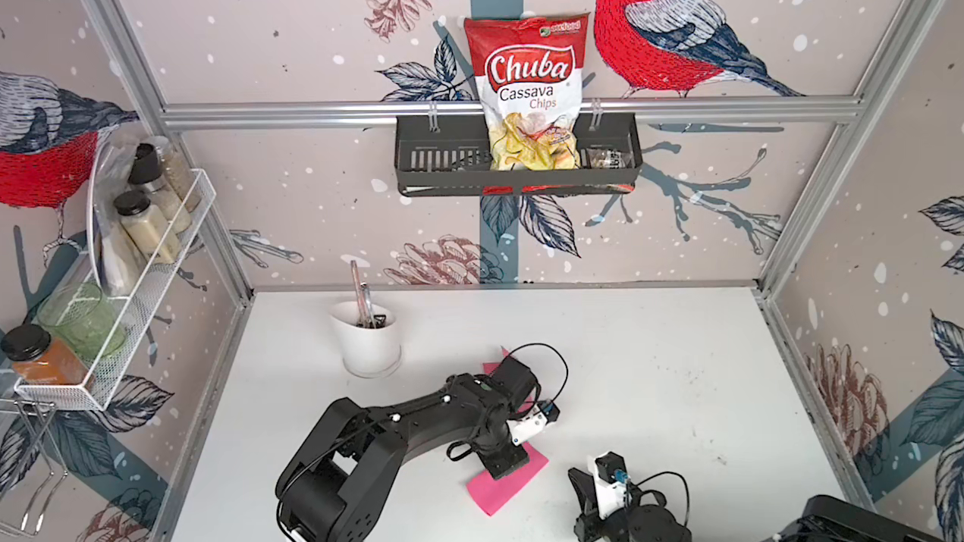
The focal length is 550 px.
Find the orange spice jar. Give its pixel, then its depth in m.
(36, 358), 0.604 m
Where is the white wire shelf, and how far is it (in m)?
(144, 201), 0.774 m
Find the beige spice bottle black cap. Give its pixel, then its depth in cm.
(135, 209), 76.1 cm
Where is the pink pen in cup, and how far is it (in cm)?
(362, 297), 105.8 cm
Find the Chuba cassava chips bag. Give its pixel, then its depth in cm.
(529, 68), 81.2 cm
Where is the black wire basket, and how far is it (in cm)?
(431, 151), 96.4 cm
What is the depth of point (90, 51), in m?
0.821
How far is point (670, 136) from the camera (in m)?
1.037
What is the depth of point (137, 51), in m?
0.863
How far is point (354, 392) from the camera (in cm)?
107.9
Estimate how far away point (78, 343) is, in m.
0.674
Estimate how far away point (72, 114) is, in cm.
78.4
